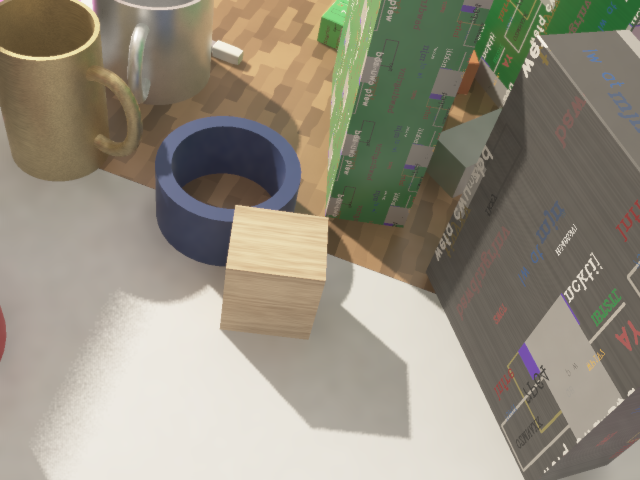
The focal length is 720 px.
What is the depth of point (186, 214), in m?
0.455
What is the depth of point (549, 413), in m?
0.394
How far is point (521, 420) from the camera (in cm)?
42.1
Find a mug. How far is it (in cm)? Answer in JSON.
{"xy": [59, 90], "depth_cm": 45.1}
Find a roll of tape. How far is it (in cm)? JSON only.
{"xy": [219, 156], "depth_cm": 52.7}
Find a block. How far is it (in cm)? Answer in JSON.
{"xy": [274, 272], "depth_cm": 41.1}
